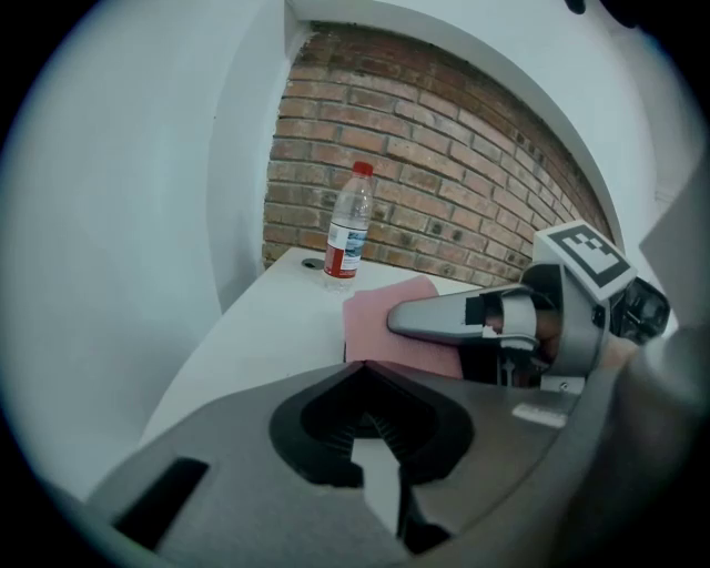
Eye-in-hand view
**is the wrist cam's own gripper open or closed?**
can't tell for sure from this view

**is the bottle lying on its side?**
no, it's upright

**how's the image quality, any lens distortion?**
Strong fisheye distortion with dark corners, and the picture is a bit soft.

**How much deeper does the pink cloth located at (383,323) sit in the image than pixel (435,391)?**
About 7.7 centimetres.

